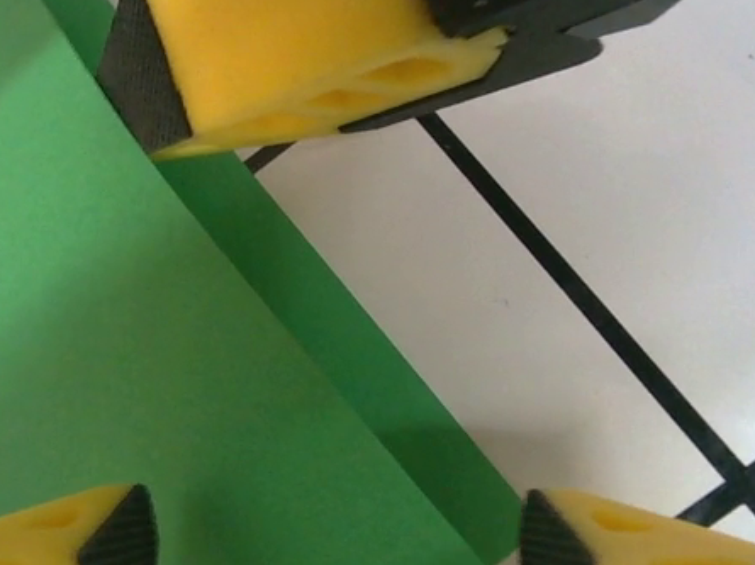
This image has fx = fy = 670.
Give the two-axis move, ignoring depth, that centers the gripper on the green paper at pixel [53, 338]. That's 46 millimetres to the left and 14 millimetres up.
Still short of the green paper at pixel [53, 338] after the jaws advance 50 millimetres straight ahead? nope
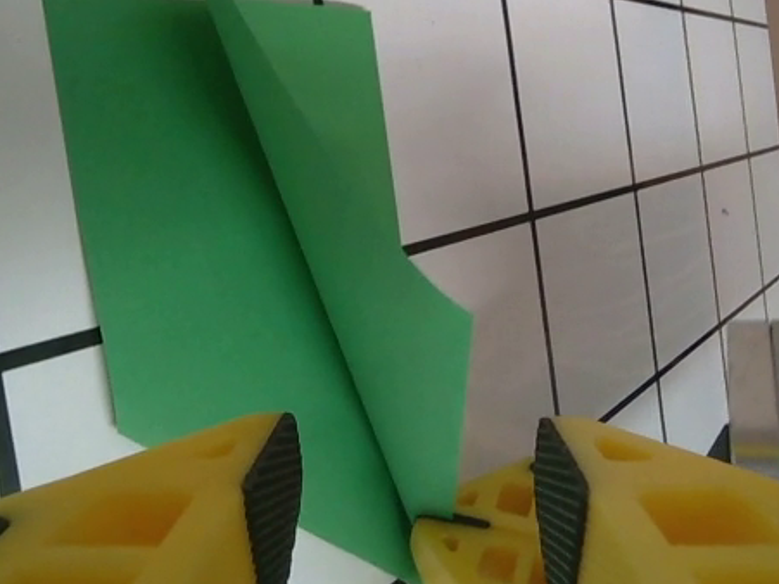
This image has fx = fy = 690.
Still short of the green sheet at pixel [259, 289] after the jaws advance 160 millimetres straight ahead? nope
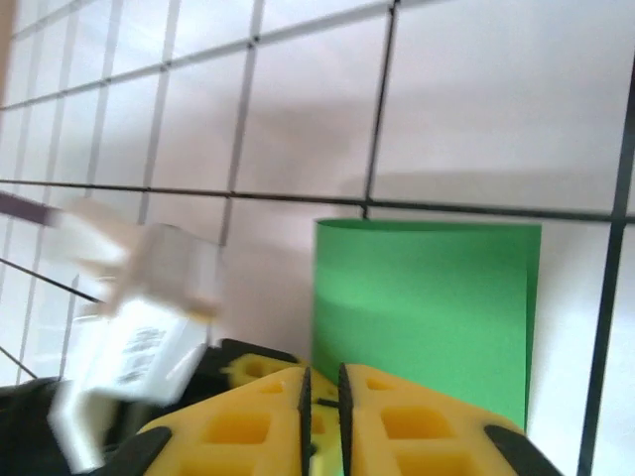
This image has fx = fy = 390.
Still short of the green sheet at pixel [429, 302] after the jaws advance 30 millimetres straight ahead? yep
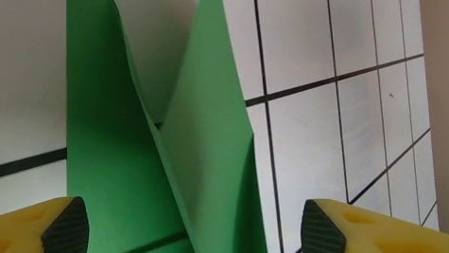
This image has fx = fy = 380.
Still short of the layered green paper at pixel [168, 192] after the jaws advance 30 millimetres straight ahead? yep
